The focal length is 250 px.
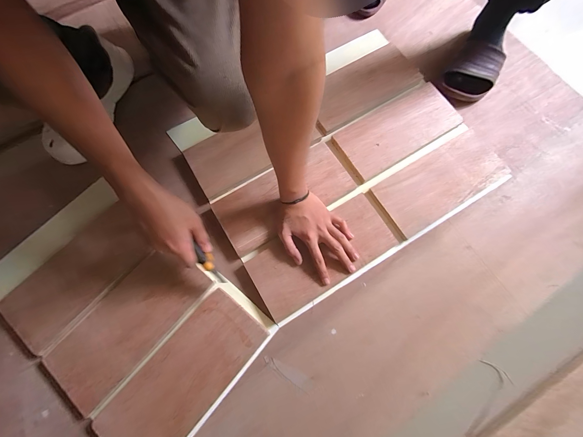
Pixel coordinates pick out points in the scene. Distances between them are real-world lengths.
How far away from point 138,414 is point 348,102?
67.1cm

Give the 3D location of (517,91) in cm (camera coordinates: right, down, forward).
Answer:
(51.8, -29.0, 57.6)

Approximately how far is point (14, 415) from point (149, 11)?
61.3 cm

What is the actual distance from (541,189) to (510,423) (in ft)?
1.375

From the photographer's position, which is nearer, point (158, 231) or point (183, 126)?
point (158, 231)

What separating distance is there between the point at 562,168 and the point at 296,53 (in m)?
0.638

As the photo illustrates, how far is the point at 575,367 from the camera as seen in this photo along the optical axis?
40.4 cm

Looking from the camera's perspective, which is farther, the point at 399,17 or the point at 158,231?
the point at 399,17

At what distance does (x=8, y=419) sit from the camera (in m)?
0.386

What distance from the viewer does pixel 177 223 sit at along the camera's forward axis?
336 millimetres

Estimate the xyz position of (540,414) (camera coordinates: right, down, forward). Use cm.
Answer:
(38.5, 30.4, 38.9)

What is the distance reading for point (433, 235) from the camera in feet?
1.611

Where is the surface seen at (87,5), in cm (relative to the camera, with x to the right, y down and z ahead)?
(-51.0, -53.3, 62.9)

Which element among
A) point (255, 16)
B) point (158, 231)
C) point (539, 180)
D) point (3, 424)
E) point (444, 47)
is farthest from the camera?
point (444, 47)

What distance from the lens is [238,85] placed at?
11.44 inches

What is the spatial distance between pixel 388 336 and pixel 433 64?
0.590 meters

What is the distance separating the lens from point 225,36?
0.282 meters

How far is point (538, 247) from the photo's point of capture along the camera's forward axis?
476 millimetres

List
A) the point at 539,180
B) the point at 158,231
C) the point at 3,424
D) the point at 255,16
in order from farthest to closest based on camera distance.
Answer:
the point at 539,180
the point at 3,424
the point at 158,231
the point at 255,16

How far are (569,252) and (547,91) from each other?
1.235ft

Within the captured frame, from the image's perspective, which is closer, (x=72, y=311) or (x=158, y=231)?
(x=158, y=231)

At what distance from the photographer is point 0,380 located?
40.5cm

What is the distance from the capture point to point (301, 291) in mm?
432
